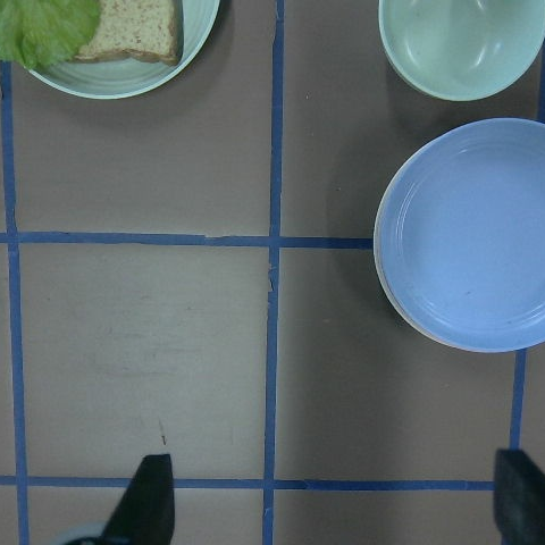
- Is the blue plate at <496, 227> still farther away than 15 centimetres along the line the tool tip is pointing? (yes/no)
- Yes
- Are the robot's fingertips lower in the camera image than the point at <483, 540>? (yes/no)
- No
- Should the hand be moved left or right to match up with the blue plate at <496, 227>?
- Right
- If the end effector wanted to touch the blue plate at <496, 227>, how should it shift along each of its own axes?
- 17.8 centimetres to the right, 6.3 centimetres up, 33.9 centimetres forward
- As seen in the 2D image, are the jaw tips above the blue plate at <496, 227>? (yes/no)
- No
